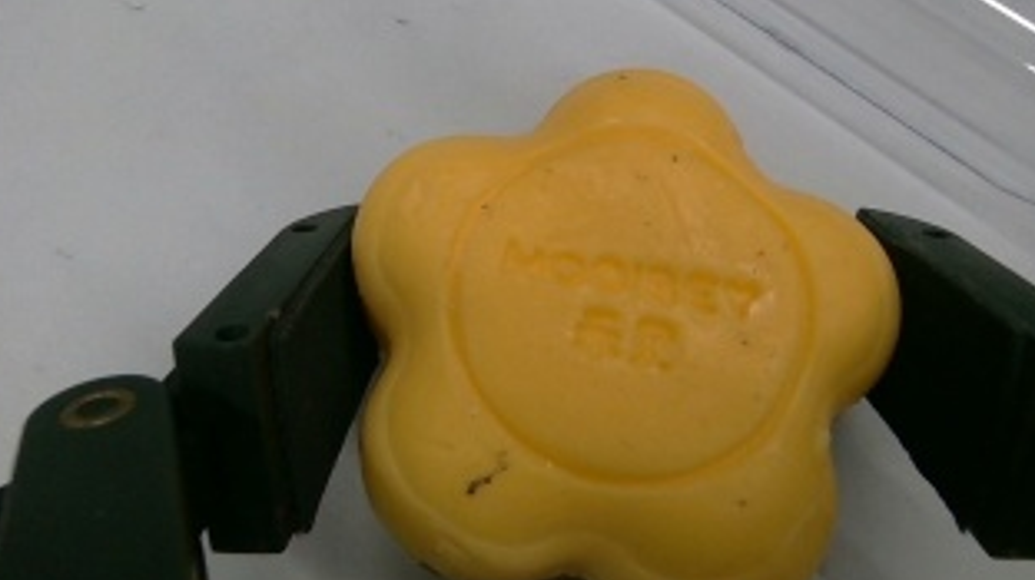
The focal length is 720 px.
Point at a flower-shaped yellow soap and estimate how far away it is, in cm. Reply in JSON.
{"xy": [631, 306], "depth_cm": 6.4}
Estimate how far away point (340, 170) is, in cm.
11.6
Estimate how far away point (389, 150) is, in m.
0.12
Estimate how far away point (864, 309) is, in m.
0.07
